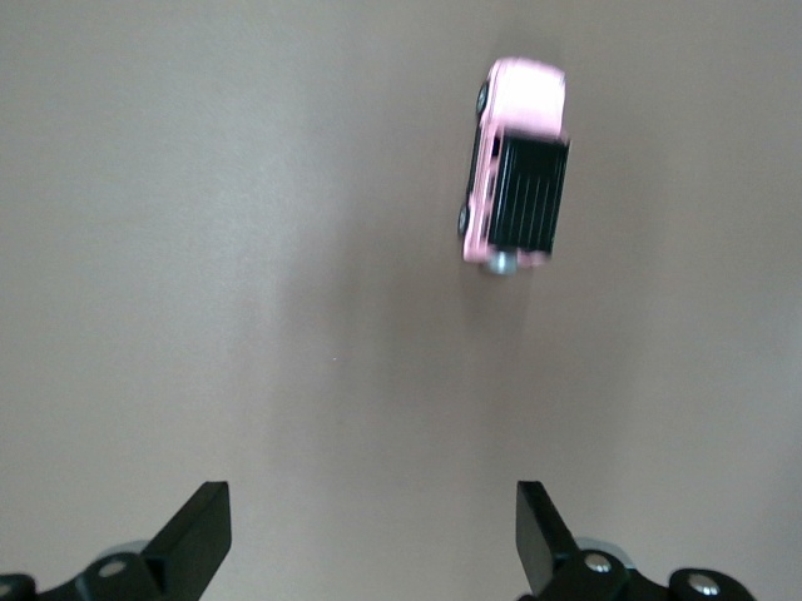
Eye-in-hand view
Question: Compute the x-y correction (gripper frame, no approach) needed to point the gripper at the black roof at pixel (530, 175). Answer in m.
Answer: Move 0.083 m right and 0.127 m up.

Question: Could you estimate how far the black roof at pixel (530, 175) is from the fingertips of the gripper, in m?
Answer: Something like 0.197 m.

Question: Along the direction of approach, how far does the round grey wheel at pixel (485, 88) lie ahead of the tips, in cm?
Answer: About 16.3 cm, forward only.

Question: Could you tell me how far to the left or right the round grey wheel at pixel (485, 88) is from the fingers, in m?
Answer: From here, 0.062 m right.

